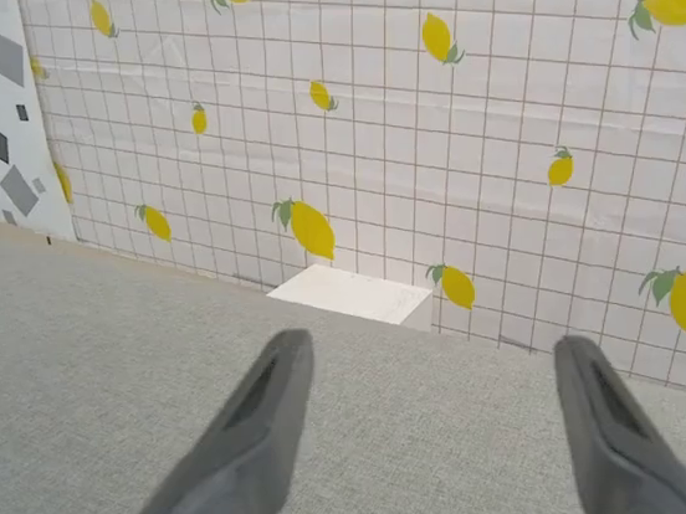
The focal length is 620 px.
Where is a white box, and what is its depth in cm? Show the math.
Position in the image: (351, 294)
Edges: (288, 279), (431, 311)
Size in pixels = sqrt((431 - 288)**2 + (311 - 279)**2) = 147 px
Physical size ~ 23.8 cm
Distance from the camera = focal length * physical size / size in pixels = 620 * 23.8 / 147 = 100.4 cm
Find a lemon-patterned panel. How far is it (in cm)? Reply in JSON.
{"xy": [487, 101], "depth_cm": 80.8}
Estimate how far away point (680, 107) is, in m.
0.719
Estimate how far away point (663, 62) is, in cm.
70.7
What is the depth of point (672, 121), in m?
0.727
